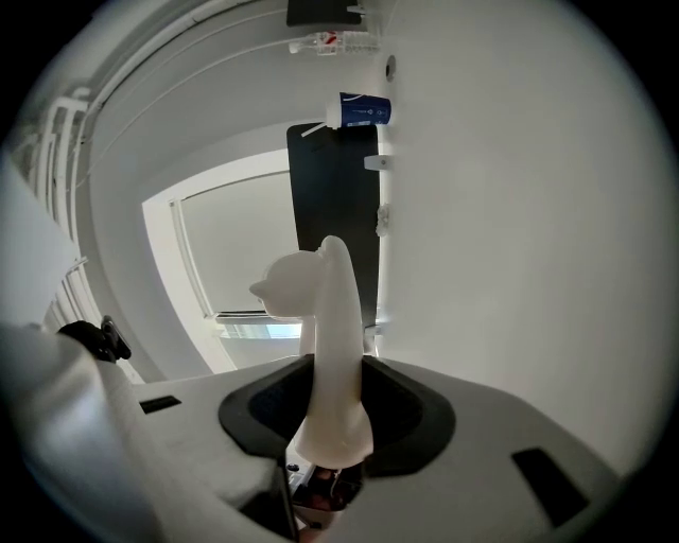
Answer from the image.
<question>Along the viewing direction, how far away is point <427, 187>? No need to be exact. Say it as you would aloud.</question>
<answer>twenty-two centimetres</answer>
<question>Compute the norm of the vector from point <412, 275> to point <265, 242>. No need to be exact. Say it as you would aloud.</question>
<answer>sixty-four centimetres</answer>
<question>In three-dimensional space, how far apart are point <467, 303> and point <293, 223>? No need to be exact. Say it as you would aloud.</question>
<answer>sixty-eight centimetres</answer>
<question>Tell me the distance from the viewpoint to point <408, 206>. No need to be exact. Say it as you would aloud.</question>
<answer>twenty-nine centimetres</answer>
<question>When you look at this photo, can you tell me which of the two, point <255, 360> or point <412, 275>, is positioned farther away from the camera that took it?</question>
<answer>point <255, 360></answer>
<question>Looking at this photo, what's the depth of point <293, 223>? No need to be exact. Say it as you would aloud.</question>
<answer>sixty-seven centimetres</answer>
<question>Check if point <265, 242> is closer to camera than point <467, 303>. True or false?</question>
<answer>false</answer>
